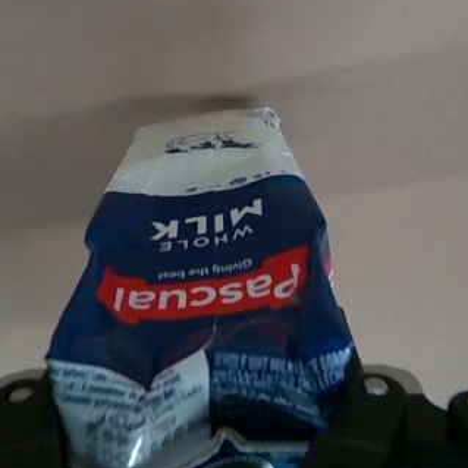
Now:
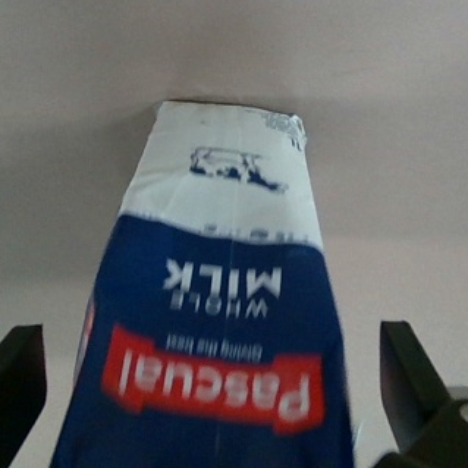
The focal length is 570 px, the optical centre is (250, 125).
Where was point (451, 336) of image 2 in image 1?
[452, 315]
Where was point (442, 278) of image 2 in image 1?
[443, 263]
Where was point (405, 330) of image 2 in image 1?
on the gripper
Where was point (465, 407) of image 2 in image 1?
on the gripper
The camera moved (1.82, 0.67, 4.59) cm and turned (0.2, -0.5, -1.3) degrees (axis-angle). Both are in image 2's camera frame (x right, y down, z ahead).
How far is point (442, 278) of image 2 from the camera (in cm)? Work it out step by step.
Same point in image 1: (443, 263)
Lens distortion: small
Without the rotation = (443, 263) rotated by (-0.2, 0.5, 1.3) degrees = (446, 270)
Shift in y = 270 - 278 = -8 px, too small to triangulate
Depth ≈ 33.7 cm
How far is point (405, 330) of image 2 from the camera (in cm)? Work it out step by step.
Same point in image 1: it moves with the camera, so can't triangulate
Depth ≈ 14.1 cm
